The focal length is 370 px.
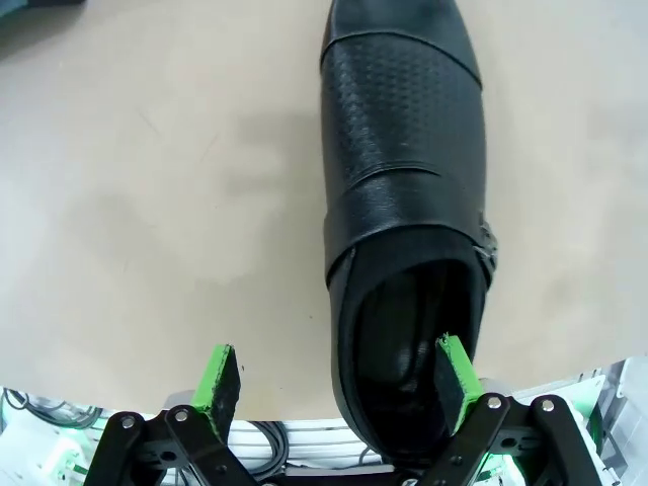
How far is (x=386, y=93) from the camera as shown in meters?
0.146

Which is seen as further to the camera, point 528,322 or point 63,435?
point 63,435

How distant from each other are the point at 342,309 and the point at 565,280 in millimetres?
193

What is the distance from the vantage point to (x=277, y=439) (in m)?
0.426

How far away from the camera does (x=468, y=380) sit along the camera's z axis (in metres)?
0.104

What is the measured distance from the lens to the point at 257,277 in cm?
22.4

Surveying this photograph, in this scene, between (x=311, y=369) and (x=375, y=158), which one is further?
(x=311, y=369)

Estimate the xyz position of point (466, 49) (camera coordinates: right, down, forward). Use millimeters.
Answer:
(75, -103, 162)

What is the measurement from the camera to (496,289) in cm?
22.7

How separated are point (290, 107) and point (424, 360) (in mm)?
150

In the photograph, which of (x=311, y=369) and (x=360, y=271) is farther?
(x=311, y=369)

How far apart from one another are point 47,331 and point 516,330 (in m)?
0.372

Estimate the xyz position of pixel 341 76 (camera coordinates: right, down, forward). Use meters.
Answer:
(0.008, -0.077, 0.154)

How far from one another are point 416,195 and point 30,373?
362mm

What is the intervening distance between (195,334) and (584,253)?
11.20 inches

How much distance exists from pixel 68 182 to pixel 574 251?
35.9 cm

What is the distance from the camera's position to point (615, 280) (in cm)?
22.7

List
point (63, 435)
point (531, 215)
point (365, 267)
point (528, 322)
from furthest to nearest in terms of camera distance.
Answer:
point (63, 435)
point (528, 322)
point (531, 215)
point (365, 267)

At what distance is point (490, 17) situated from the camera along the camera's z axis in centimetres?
17.9

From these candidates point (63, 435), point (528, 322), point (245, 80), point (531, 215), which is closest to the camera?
point (245, 80)

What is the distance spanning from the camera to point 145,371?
0.245 meters

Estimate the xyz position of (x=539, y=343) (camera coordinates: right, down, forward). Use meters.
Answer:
(0.166, 0.075, 0.240)

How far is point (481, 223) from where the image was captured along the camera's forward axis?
5.41 inches
